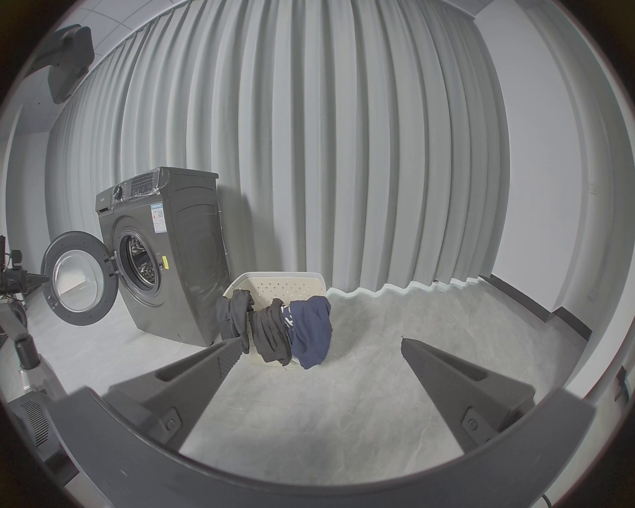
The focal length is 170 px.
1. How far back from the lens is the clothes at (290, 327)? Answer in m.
about 0.53 meters
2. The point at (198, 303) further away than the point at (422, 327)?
no
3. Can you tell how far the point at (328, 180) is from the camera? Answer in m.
about 0.97 meters
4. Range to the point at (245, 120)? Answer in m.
about 0.83 meters
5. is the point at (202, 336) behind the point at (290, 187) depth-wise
no
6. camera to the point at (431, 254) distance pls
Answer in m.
about 1.15 meters
